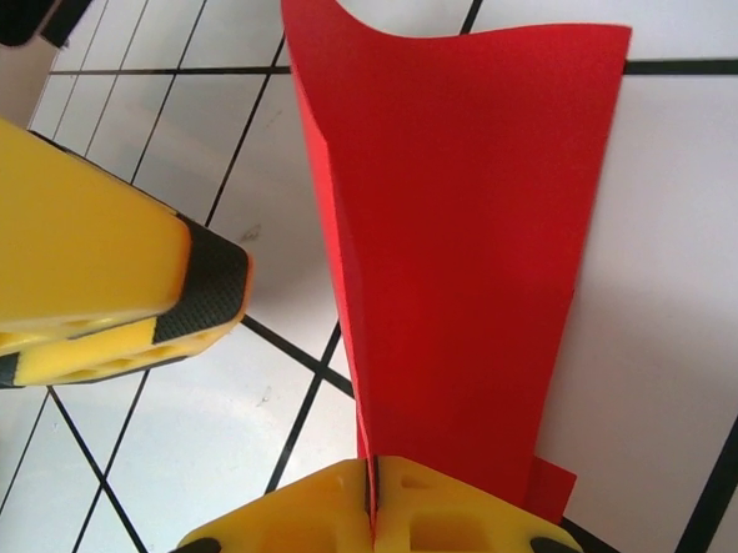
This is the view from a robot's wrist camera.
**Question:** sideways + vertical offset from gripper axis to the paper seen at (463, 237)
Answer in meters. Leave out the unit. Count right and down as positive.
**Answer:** [0.023, -0.032]

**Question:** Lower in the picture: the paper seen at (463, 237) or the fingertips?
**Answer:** the fingertips

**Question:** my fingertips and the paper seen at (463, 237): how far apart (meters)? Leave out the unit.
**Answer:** 0.065

